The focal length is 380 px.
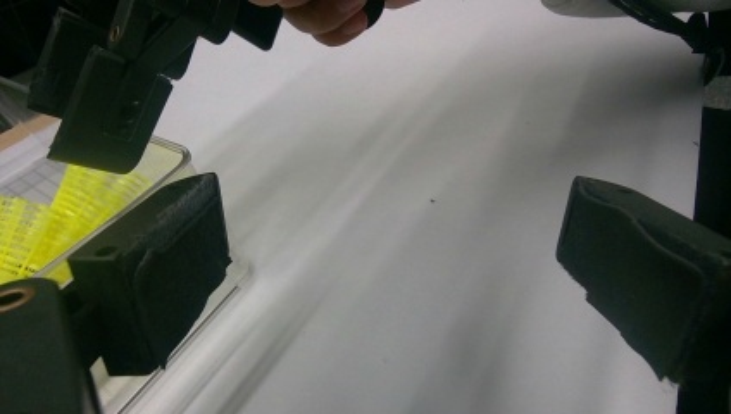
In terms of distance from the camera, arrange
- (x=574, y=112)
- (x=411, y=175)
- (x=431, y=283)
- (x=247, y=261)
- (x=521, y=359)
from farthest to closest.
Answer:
1. (x=574, y=112)
2. (x=411, y=175)
3. (x=247, y=261)
4. (x=431, y=283)
5. (x=521, y=359)

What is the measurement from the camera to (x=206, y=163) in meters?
0.28

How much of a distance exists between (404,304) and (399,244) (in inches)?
1.43

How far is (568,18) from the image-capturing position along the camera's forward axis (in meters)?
0.36

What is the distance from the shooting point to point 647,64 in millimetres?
285

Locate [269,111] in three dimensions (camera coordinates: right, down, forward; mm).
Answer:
(-82, -82, 319)

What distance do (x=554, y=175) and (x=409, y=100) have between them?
0.13m

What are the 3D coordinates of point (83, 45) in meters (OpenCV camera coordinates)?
(-0.120, -0.069, 0.158)

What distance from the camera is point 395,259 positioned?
193 millimetres

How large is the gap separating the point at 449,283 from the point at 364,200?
74mm

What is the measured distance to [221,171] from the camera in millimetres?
269

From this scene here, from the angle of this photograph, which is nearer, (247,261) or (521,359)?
(521,359)

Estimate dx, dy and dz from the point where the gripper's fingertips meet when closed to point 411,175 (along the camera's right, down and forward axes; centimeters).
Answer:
(1.9, -2.2, 12.4)

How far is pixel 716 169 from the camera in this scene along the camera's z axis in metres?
0.20

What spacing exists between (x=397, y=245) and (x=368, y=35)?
28.9 centimetres

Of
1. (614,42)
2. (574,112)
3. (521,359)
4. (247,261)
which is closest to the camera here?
(521,359)

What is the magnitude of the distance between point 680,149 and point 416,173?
154mm

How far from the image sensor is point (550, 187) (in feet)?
0.69

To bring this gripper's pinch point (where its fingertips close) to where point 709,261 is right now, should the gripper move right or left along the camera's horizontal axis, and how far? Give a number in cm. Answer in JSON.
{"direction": "right", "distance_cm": 4.5}

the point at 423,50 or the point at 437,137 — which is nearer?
the point at 437,137

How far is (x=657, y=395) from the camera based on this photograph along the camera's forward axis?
134 mm

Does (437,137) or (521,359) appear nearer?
(521,359)

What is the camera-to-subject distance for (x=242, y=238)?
21.9 centimetres

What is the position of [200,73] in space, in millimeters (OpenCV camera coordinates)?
(-175, -143, 396)

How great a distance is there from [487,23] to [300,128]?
23.3cm

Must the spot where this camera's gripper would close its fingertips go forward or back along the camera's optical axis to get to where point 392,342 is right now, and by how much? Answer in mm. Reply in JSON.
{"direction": "forward", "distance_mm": 51}

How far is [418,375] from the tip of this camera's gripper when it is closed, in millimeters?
78
